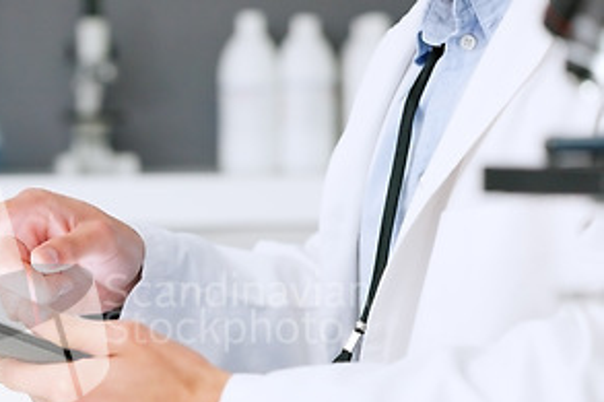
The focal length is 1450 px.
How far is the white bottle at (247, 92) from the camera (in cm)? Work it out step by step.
Endpoints: (247, 9), (247, 175)
Physical size: about 34.1 cm
Apparent size = 175 - 9 = 166 px
Distance from the camera = focal length * physical size / apparent size = 1450 * 34.1 / 166 = 297.9 cm
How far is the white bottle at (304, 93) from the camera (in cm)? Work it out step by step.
Endpoints: (307, 13), (307, 173)
Physical size: about 32.8 cm
Apparent size = 173 - 13 = 160 px
Distance from the camera = focal length * physical size / apparent size = 1450 * 32.8 / 160 = 297.2 cm
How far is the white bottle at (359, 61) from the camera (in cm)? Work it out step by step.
Endpoints: (391, 19), (343, 124)
Physical size: about 24.1 cm
Apparent size = sqrt((391 - 343)^2 + (124 - 19)^2) = 115 px
Distance from the camera = focal length * physical size / apparent size = 1450 * 24.1 / 115 = 303.9 cm
